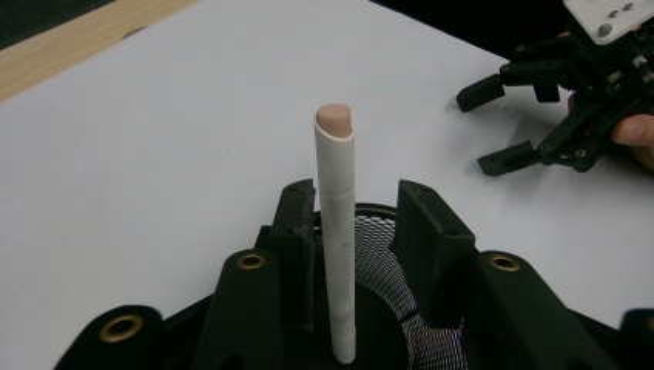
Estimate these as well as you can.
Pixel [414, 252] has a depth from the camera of 3.5 in.
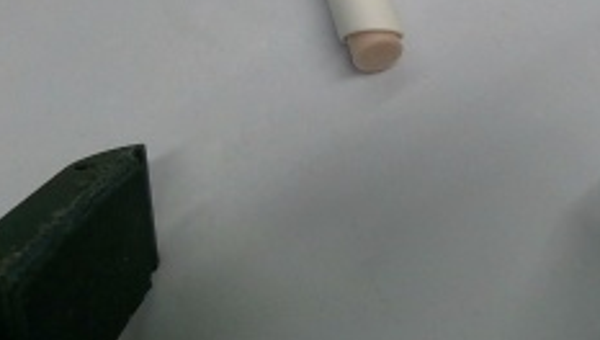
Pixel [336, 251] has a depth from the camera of 4.1 in.
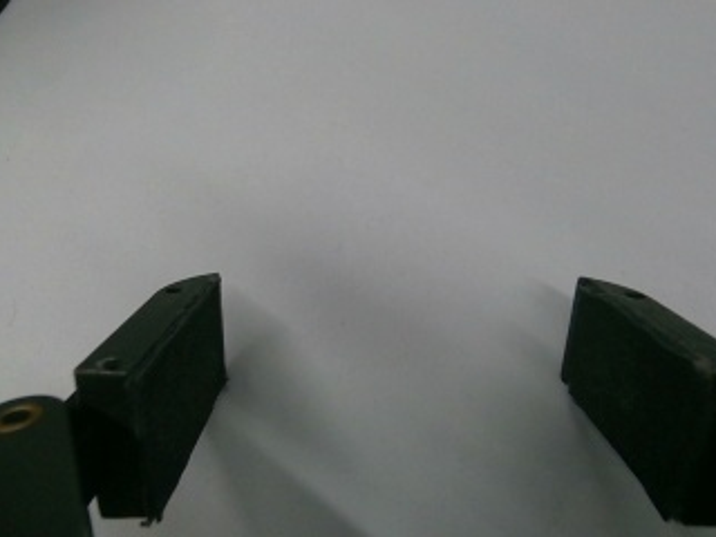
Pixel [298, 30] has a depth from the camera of 6.3 in.
